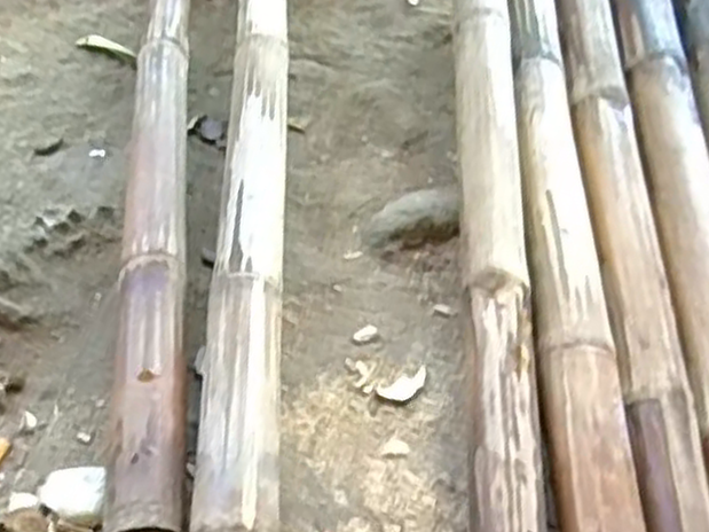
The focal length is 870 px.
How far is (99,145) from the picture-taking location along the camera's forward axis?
2.690 feet

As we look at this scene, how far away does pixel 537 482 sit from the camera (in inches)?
22.36

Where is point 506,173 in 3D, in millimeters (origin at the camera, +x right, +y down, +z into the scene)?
(119, -74, 709)

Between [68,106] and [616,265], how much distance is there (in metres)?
0.542

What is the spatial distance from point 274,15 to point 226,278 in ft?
1.140

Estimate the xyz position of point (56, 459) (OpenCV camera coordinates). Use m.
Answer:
(-0.215, 0.140, 0.608)

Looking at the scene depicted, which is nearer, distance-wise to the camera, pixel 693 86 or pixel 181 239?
pixel 181 239

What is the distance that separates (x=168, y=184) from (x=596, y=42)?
41.7 centimetres

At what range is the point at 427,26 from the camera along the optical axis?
3.010 feet

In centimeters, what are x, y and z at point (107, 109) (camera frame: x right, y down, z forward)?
(-25.1, -15.9, 85.3)

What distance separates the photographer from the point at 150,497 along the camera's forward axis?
1.761ft

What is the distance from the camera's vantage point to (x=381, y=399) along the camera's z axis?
0.650 meters

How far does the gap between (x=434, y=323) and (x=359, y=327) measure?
0.195ft

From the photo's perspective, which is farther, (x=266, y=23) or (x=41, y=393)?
(x=266, y=23)

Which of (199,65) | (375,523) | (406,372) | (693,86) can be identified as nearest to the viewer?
(375,523)

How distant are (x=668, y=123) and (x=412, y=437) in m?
0.361

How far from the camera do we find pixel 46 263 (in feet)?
2.272

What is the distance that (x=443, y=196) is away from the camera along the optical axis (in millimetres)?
750

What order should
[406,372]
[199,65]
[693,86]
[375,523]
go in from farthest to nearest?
[199,65], [693,86], [406,372], [375,523]

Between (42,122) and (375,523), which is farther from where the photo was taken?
(42,122)

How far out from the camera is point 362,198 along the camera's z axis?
0.770 metres

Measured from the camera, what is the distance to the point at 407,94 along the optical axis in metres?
0.850

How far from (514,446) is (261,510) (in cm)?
16.9
